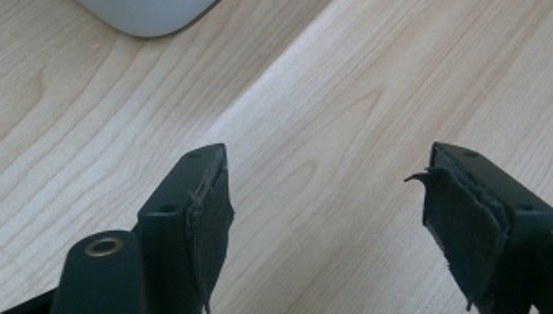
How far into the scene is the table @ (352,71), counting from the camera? Around 19.4 cm.
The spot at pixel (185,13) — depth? Around 19.6 cm.
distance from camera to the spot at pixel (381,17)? Around 20.5 cm.
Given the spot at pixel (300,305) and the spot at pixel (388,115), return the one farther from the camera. The spot at pixel (388,115).
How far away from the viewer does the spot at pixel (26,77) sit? Around 20.1 cm.
